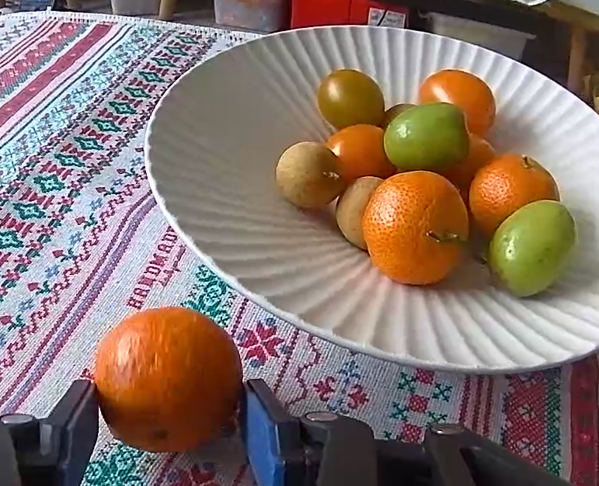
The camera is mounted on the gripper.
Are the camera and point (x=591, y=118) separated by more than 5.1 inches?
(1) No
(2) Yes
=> (2) Yes
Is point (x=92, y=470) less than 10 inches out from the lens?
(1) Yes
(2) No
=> (1) Yes
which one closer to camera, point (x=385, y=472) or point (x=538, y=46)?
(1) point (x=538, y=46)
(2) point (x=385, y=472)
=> (2) point (x=385, y=472)
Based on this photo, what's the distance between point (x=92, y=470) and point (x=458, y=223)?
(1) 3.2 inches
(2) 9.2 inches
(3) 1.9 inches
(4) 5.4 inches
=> (4) 5.4 inches
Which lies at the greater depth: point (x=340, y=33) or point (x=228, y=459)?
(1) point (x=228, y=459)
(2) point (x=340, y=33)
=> (2) point (x=340, y=33)
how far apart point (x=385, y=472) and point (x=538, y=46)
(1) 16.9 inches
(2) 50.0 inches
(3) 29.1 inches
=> (2) 50.0 inches
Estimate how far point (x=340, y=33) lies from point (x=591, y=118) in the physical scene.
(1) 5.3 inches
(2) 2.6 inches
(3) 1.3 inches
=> (1) 5.3 inches
